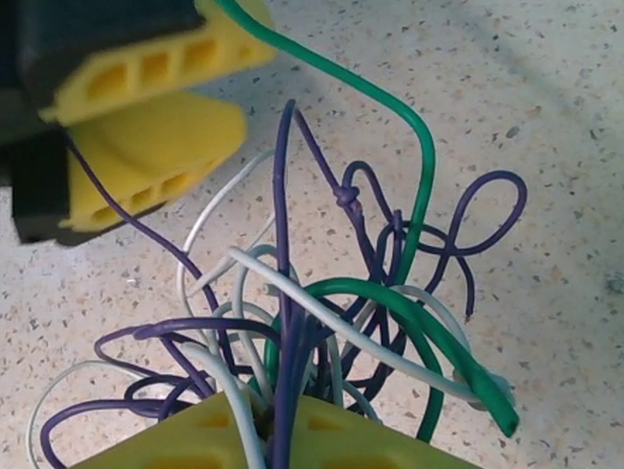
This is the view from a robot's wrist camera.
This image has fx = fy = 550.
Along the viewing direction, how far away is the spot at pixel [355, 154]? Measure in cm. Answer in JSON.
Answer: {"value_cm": 23}
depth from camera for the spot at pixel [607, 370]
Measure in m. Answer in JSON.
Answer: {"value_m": 0.19}
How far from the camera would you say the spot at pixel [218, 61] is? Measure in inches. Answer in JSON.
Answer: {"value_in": 5}
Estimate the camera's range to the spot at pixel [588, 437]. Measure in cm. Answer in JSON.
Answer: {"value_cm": 18}
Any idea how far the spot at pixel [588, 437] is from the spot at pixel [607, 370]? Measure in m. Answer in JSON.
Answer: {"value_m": 0.02}
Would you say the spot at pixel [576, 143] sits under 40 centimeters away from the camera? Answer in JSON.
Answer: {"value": true}
